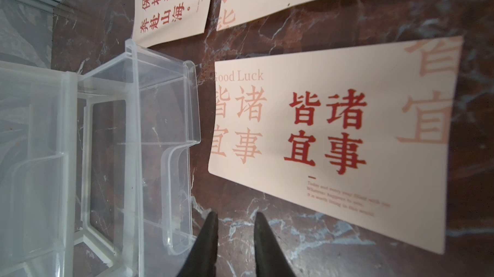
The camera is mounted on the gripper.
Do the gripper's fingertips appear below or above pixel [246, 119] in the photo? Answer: below
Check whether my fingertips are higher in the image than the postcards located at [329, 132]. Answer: no
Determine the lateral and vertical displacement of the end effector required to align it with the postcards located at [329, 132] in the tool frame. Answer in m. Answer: right by 0.059; up by 0.027
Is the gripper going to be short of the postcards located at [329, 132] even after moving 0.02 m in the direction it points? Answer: yes
